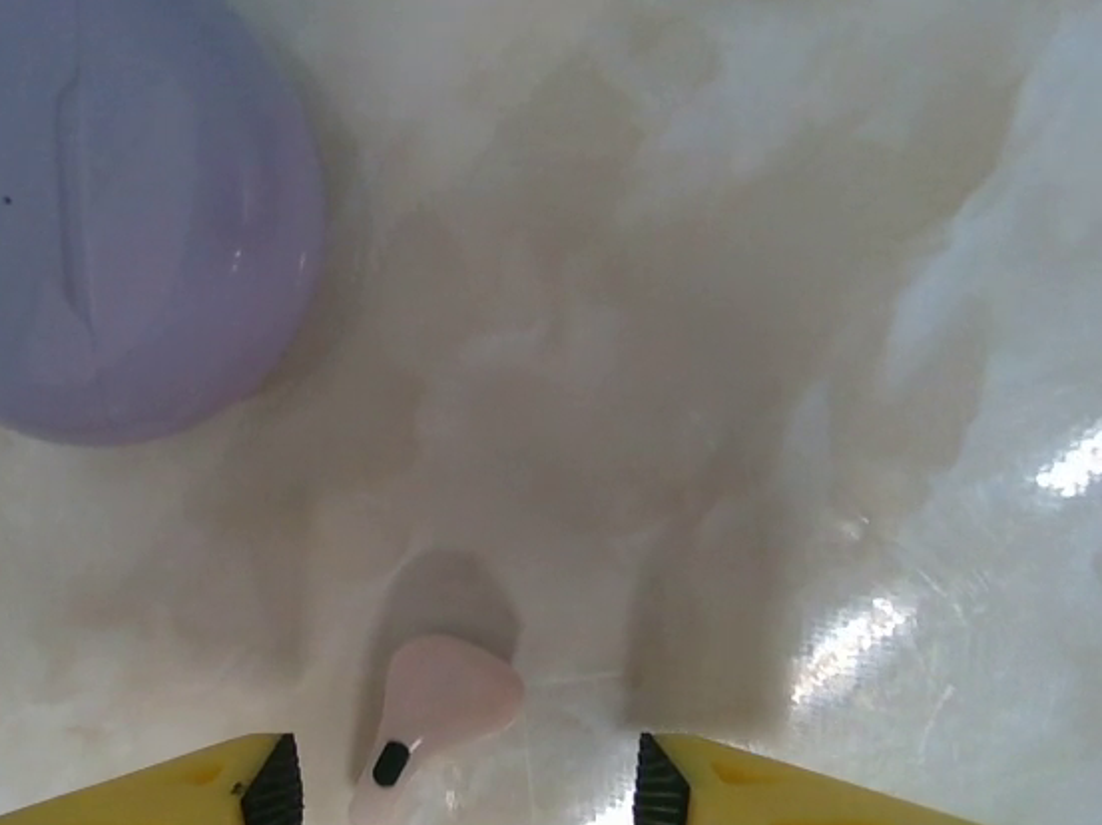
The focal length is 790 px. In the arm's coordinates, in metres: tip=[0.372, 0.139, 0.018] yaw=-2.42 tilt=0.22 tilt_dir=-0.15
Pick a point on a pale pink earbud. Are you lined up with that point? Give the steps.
Pale pink earbud: at (453, 696)
Going straight down, the gripper lands at: (476, 741)
Offset right in the picture ~ -0.003 m
Offset up in the picture ~ 0.007 m
Picture right, in the arm's axes = (cos(yaw), sin(yaw)) = (cos(-2.42), sin(-2.42)) = (-0.751, -0.661)
Picture up, in the arm's axes = (-sin(yaw), cos(yaw)) = (0.661, -0.751)
Move = offset right * picture right + offset up * picture up = -0.003 * (-0.751, -0.661) + 0.007 * (0.661, -0.751) = (0.007, -0.003) m
Goal = tip + move = (0.372, 0.139) + (0.007, -0.003) = (0.379, 0.136) m
Length of the move = sqrt(0.007**2 + (-0.003)**2) = 0.008 m
Lined up (within 0.02 m)? 0.008 < 0.02, so yes
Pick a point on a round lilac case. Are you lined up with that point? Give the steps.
Round lilac case: at (76, 188)
Going straight down, the gripper lands at: (476, 741)
Offset right in the picture ~ -0.034 m
Offset up in the picture ~ 0.066 m
Picture right, in the arm's axes = (cos(yaw), sin(yaw)) = (cos(-2.42), sin(-2.42)) = (-0.751, -0.661)
Picture up, in the arm's axes = (-sin(yaw), cos(yaw)) = (0.661, -0.751)
Move = offset right * picture right + offset up * picture up = -0.034 * (-0.751, -0.661) + 0.066 * (0.661, -0.751) = (0.069, -0.027) m
Goal = tip + move = (0.372, 0.139) + (0.069, -0.027) = (0.441, 0.112) m
Length of the move = sqrt(0.069**2 + (-0.027)**2) = 0.074 m
Lined up (within 0.02 m)? 0.074 >= 0.02, so no
